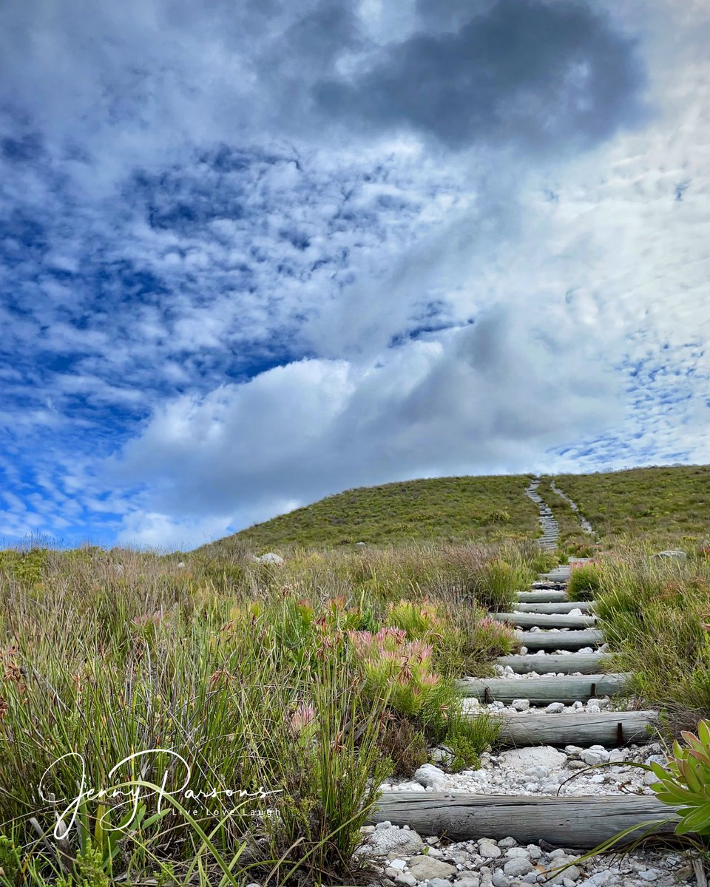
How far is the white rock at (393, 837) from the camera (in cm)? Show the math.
Endpoints: (363, 847), (424, 845)
True size ≈ 29.0 cm
Size in pixels = √((424 - 363)² + (847 - 845)²) = 61 px
Focal length ≈ 590 px
Depth = focal length · true size / size in pixels = 590 · 29.0 / 61 = 280.5 cm
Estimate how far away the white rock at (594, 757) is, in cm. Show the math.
Endpoints: (579, 758), (609, 754)
True size ≈ 20.8 cm
Size in pixels = √((609 - 579)² + (758 - 754)²) = 30 px
Depth = focal length · true size / size in pixels = 590 · 20.8 / 30 = 409.1 cm
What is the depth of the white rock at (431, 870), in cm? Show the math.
Endpoints: (409, 871), (455, 867)
True size ≈ 20.2 cm
Size in pixels = √((455 - 409)² + (871 - 867)²) = 46 px
Depth = focal length · true size / size in pixels = 590 · 20.2 / 46 = 259.1 cm
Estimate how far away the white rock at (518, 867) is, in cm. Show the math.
Endpoints: (503, 870), (532, 864)
True size ≈ 12.9 cm
Size in pixels = √((532 - 503)² + (870 - 864)²) = 30 px
Depth = focal length · true size / size in pixels = 590 · 12.9 / 30 = 253.7 cm
